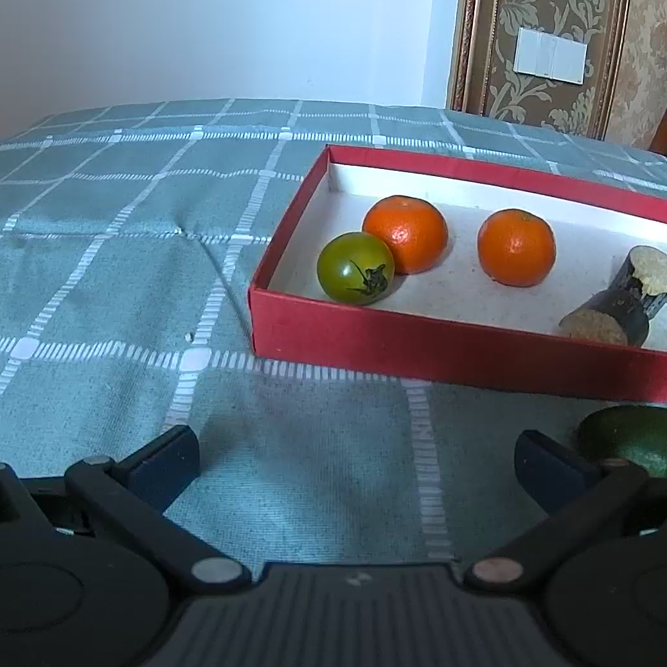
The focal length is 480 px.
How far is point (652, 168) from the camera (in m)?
0.525
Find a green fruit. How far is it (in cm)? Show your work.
Pixel: (355, 265)
Edges: (317, 268), (394, 268)
Span in the image = 394 - 317 = 77 px
Physical span: about 3.5 cm
Distance = focal length * physical span / span in the image = 480 * 3.5 / 77 = 21.8 cm
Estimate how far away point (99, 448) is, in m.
0.150
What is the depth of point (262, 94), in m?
0.789
